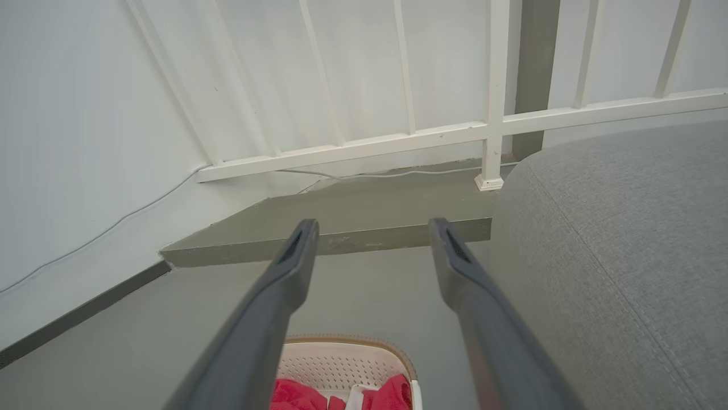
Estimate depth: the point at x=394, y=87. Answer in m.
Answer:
0.881 m
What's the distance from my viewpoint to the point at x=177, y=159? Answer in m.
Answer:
0.781 m
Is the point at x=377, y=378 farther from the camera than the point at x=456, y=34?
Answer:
No
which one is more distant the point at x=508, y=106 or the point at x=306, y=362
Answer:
The point at x=508, y=106
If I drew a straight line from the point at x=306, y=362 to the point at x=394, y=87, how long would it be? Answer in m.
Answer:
0.786 m
